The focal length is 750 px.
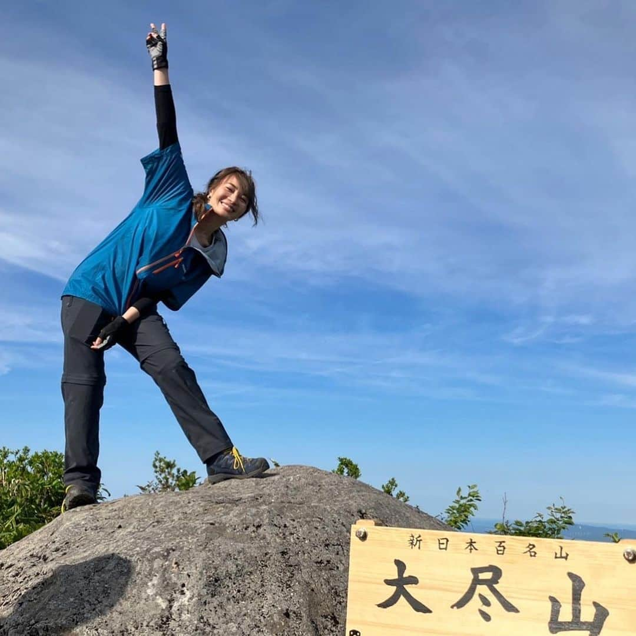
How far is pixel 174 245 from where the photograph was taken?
19.5 ft

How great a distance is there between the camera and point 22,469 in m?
8.35

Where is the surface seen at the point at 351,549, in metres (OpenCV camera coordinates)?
(0.16, 1.12, 3.62)

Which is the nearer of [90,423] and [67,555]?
[67,555]

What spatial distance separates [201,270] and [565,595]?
391 cm

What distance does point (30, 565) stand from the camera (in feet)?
15.7

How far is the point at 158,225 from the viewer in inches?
234

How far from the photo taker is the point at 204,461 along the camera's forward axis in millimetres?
5688

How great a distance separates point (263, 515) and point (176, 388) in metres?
1.38

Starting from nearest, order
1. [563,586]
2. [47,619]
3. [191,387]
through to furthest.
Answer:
[563,586] < [47,619] < [191,387]

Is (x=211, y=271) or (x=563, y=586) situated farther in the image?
(x=211, y=271)

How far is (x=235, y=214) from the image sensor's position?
6.09m

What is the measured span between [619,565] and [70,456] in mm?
4090

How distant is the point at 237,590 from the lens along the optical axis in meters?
4.18

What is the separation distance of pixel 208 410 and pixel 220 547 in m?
1.47

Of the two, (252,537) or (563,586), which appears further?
(252,537)

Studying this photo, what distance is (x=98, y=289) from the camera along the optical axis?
19.2 feet

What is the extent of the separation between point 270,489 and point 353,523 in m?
0.66

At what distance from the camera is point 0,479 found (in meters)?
8.32

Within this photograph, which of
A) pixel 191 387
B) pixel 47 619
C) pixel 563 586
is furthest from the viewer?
pixel 191 387

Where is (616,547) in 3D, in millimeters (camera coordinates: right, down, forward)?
(1303, 1002, 3254)

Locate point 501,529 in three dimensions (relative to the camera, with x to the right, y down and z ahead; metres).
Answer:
(1.86, 2.15, 7.57)

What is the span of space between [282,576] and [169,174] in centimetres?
337
